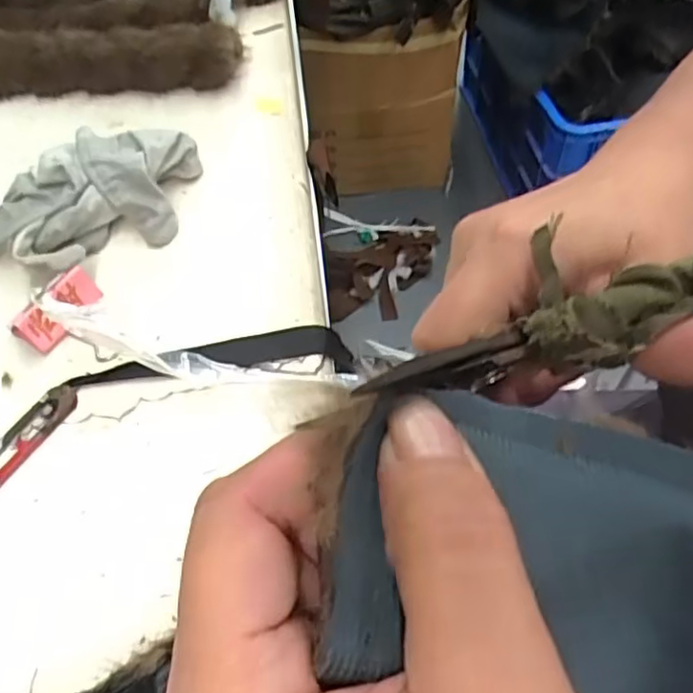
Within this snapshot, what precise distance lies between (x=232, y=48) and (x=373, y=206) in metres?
1.13

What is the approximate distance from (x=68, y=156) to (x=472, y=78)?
53.61 inches

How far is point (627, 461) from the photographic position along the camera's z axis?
13.8cm

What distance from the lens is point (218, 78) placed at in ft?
1.65

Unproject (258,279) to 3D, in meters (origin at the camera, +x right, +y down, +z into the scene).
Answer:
(-0.055, -0.042, 0.416)

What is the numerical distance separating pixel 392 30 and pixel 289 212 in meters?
0.84

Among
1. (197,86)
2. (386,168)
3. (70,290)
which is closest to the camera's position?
(70,290)

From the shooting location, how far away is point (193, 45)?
50.0 centimetres

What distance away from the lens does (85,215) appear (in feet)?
1.36

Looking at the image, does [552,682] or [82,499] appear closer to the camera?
[552,682]

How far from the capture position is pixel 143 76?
50.3cm

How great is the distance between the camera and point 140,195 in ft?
1.40

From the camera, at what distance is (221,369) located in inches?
14.11

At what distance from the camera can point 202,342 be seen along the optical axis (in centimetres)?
38.9

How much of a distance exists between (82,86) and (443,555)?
530mm

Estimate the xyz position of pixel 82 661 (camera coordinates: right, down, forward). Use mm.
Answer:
(-120, 143, 305)

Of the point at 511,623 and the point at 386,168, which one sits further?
the point at 386,168

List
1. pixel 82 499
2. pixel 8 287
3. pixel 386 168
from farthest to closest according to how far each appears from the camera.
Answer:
pixel 386 168, pixel 8 287, pixel 82 499

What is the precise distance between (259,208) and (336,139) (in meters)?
1.00

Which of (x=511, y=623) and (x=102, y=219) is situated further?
(x=102, y=219)

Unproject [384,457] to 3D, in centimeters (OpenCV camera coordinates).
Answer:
(0.7, 2.0, 12.1)

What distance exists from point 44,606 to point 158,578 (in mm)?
55

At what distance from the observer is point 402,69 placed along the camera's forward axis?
48.31 inches
